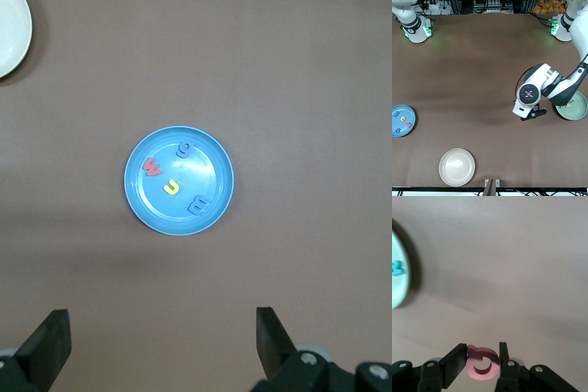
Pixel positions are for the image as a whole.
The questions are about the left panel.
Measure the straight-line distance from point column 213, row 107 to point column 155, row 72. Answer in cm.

About 12 centimetres, straight-line.

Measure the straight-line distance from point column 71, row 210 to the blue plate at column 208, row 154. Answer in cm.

About 28 centimetres, straight-line.

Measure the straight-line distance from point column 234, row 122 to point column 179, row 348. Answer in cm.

About 44 centimetres, straight-line.

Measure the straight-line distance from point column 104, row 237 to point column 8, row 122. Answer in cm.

About 28 centimetres, straight-line.

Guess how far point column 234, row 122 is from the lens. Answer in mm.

About 590 millimetres from the camera.

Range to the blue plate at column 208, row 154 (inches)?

It's about 23 inches away.

